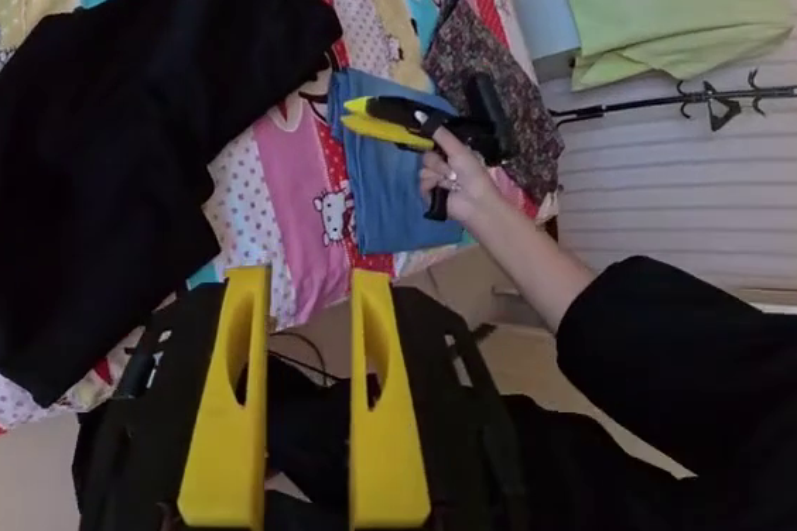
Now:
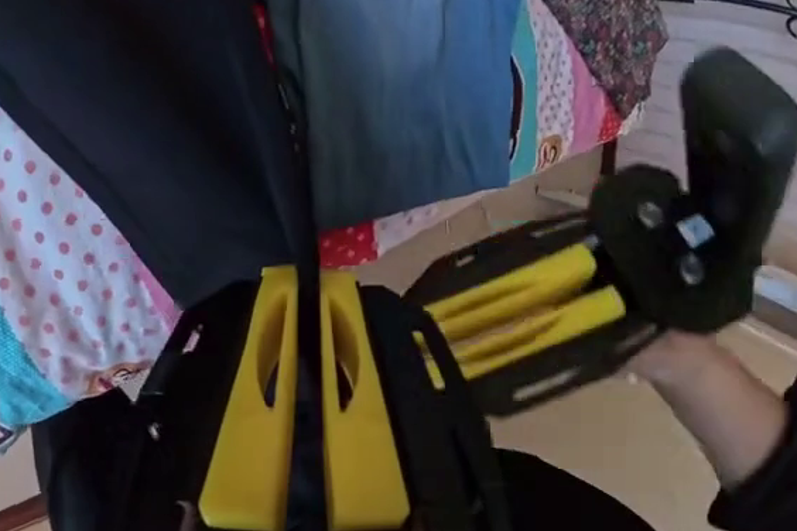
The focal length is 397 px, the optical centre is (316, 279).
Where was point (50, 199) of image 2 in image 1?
[248, 214]
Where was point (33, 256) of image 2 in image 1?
[235, 240]
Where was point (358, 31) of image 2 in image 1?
[381, 156]
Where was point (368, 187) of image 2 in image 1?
[389, 234]
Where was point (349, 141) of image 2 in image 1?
[379, 209]
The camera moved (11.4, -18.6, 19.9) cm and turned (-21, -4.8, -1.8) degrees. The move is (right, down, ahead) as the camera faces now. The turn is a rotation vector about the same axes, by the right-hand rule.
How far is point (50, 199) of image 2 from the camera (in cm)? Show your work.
Same point in image 1: (248, 214)
Lens distortion: too large to triangulate
Depth by eye ≈ 19.4 cm
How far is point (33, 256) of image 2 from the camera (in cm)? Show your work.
Same point in image 1: (235, 240)
Lens distortion: too large to triangulate
Depth by eye ≈ 19.7 cm
